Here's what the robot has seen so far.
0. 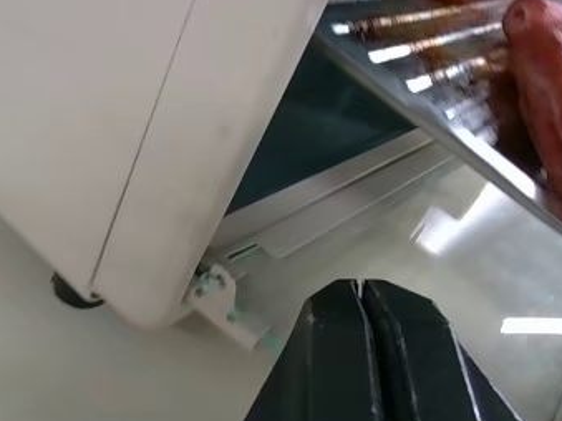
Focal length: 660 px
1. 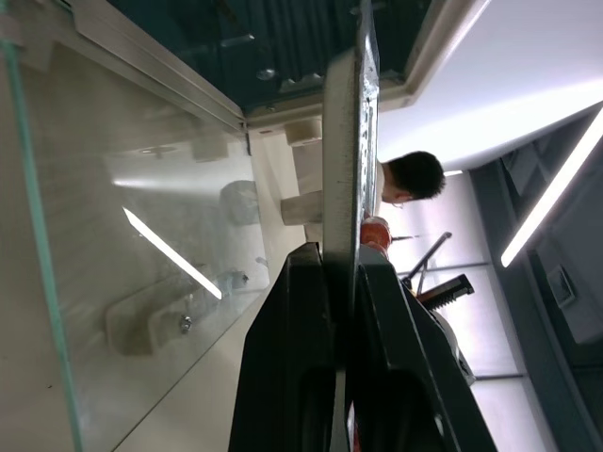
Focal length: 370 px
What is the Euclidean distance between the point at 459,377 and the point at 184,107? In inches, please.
9.5 inches
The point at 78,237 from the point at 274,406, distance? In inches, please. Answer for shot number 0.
4.2 inches
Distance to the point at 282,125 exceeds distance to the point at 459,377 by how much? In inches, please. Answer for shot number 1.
12.3 inches
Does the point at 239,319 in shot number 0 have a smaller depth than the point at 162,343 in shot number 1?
Yep
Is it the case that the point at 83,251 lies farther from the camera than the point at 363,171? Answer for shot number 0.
Nope
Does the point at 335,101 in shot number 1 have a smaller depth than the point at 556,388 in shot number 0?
Yep
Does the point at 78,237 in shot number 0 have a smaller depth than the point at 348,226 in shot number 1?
Nope
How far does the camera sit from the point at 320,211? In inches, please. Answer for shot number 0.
8.5 inches
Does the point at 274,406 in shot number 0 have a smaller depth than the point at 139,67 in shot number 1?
Yep
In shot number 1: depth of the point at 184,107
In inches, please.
9.9 inches
